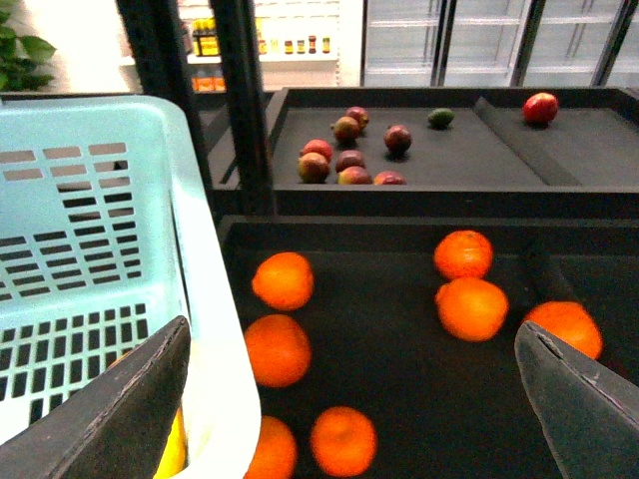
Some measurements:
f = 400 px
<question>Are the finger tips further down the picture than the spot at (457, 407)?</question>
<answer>No.</answer>
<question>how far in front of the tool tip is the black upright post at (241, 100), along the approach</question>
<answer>0.342 m.</answer>
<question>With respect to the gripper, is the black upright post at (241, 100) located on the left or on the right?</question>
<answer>Left.</answer>
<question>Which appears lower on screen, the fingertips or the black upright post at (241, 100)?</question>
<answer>The fingertips.</answer>
